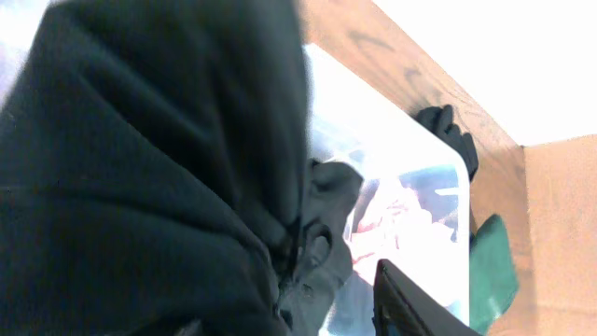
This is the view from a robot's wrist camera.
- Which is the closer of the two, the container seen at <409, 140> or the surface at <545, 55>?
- the container seen at <409, 140>
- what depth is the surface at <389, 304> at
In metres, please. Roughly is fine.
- about 0.08 metres
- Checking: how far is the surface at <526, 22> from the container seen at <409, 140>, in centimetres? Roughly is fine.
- about 41 centimetres
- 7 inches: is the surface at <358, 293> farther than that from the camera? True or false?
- true
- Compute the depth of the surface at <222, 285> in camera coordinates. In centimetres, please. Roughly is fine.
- about 8 centimetres
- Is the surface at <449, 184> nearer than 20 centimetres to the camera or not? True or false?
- false
